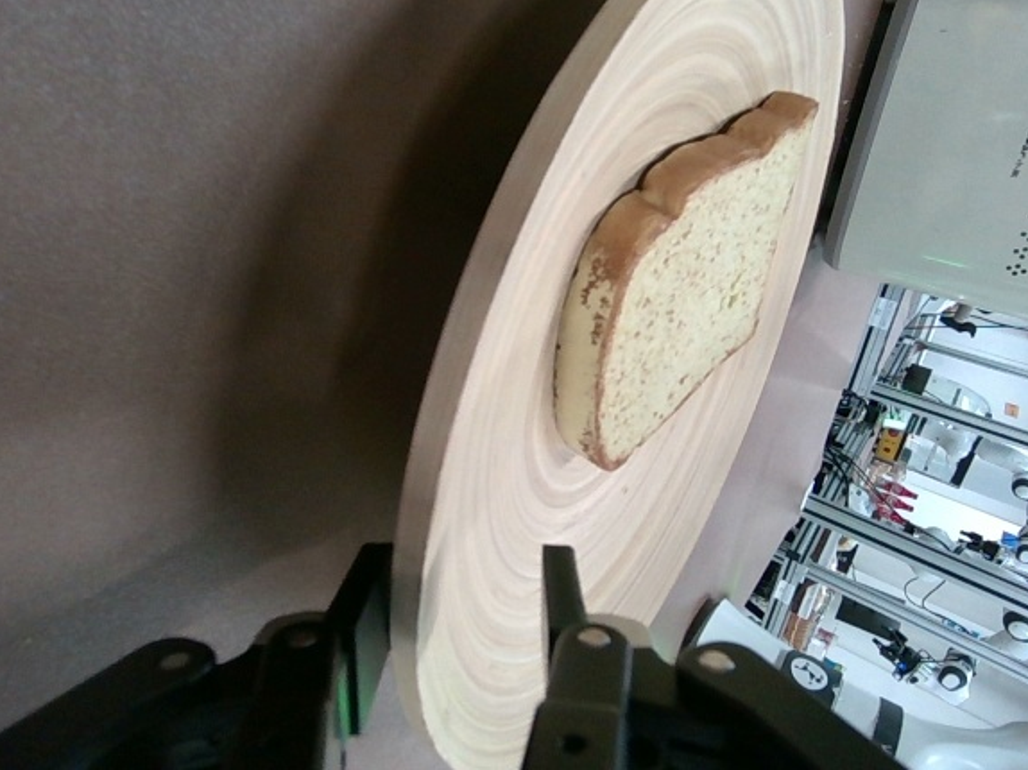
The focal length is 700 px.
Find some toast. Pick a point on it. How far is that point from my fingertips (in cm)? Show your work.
Where the fingertips would meet: pixel (467, 610), depth ≈ 16.4 cm
Toast: pixel (685, 296), depth ≈ 23.8 cm
Forward = object depth − fingertip depth = 23.8 − 16.4 = 7.4 cm
Right of the fingertips ≈ 7.0 cm
Down from the fingertips ≈ -8.0 cm
Distance = √(forward² + right² + down²) = √(7.4² + 7.0² + (-8.0)²) = 13.0 cm
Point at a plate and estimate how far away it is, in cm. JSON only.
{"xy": [685, 126], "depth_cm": 22.7}
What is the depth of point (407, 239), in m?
0.166
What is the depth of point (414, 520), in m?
0.131
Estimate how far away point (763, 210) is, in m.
0.269
